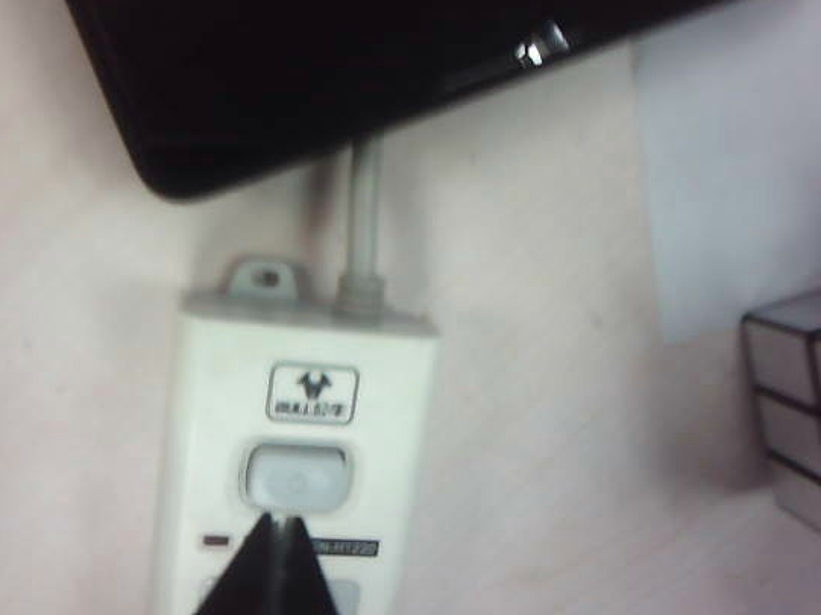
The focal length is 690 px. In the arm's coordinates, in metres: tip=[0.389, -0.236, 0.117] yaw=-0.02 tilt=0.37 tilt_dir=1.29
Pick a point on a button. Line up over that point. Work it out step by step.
Button: pixel (293, 479)
Going straight down, the gripper lands at: (279, 402)
Gap right in the image ≈ 0.002 m
Gap up in the image ≈ -0.018 m
Image right, in the arm's axes = (cos(yaw), sin(yaw)) = (cos(-0.02), sin(-0.02)) = (1.000, -0.020)
Image up, in the arm's axes = (-sin(yaw), cos(yaw)) = (0.020, 1.000)
Move = gap right * image right + gap up * image up = 0.002 * (1.000, -0.020) + (-0.018) * (0.020, 1.000) = (0.002, -0.018) m
New position = tip + move = (0.389, -0.236) + (0.002, -0.018) = (0.391, -0.254) m
Distance to move = sqrt(0.002^2 + (-0.018)^2) = 0.018 m
Lined up before the move (within 0.02 m)? 0.018 < 0.02, so yes
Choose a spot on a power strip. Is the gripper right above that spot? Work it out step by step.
Power strip: pixel (299, 398)
Going straight down, the gripper lands at: (279, 402)
Gap right in the image ≈ 0.004 m
Gap up in the image ≈ 0.000 m
Image right, in the arm's axes = (cos(yaw), sin(yaw)) = (cos(-0.02), sin(-0.02)) = (1.000, -0.020)
Image up, in the arm's axes = (-sin(yaw), cos(yaw)) = (0.020, 1.000)
Move = gap right * image right + gap up * image up = 0.004 * (1.000, -0.020) + 0.000 * (0.020, 1.000) = (0.004, 0.000) m
New position = tip + move = (0.389, -0.236) + (0.004, 0.000) = (0.393, -0.236) m
Distance to move = sqrt(0.004^2 + 0.000^2) = 0.004 m
Lined up (within 0.02 m)? 0.004 < 0.02, so yes
